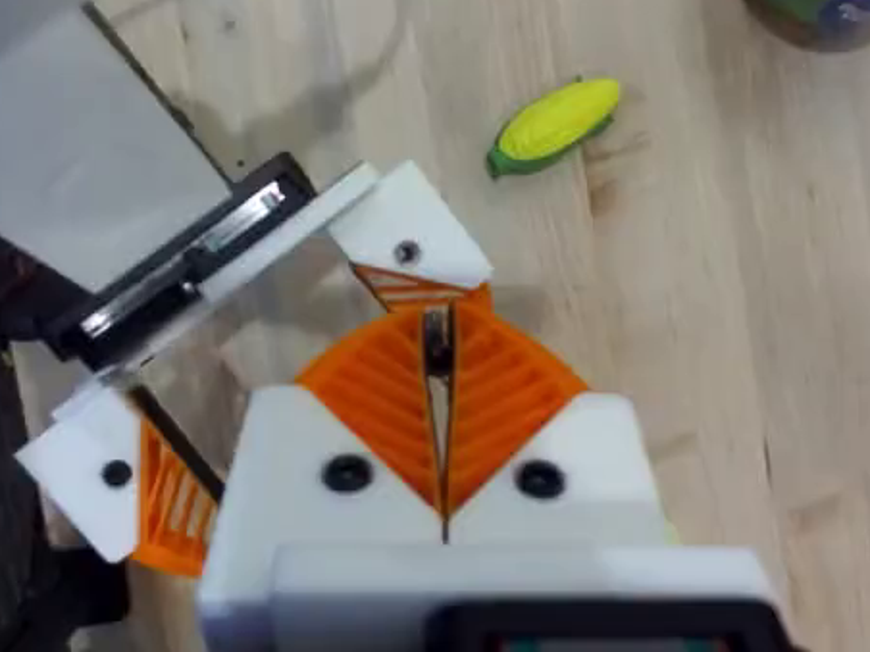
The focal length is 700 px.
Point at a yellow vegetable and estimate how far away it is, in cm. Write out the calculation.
Location: (557, 122)
Endpoints: (486, 165), (618, 89)
Span in pixels = sqrt((618 - 486)**2 + (165 - 89)**2) = 152 px
Real span ~ 9.0 cm
Depth = focal length * real span / span in pixels = 700 * 9.0 / 152 = 41.4 cm
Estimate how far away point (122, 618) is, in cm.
42.0
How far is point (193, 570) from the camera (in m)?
0.261
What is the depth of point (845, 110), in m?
0.459
